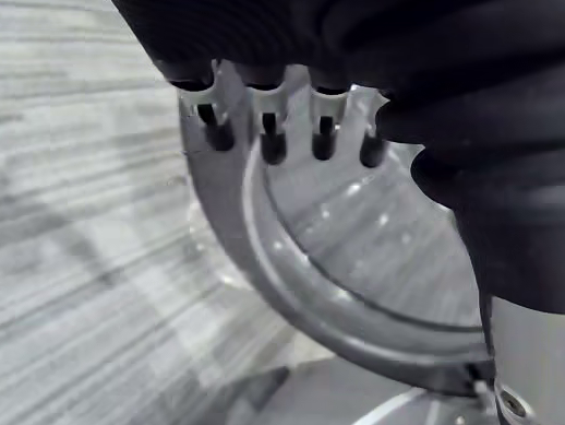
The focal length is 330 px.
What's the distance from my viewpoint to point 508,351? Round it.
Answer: Looks like 3 in.
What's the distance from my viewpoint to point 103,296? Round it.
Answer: Looks like 18 in.
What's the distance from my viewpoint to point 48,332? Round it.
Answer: Looks like 16 in.
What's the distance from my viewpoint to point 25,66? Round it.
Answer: Looks like 21 in.
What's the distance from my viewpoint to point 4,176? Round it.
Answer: Looks like 18 in.
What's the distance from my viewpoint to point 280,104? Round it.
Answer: Looks like 6 in.
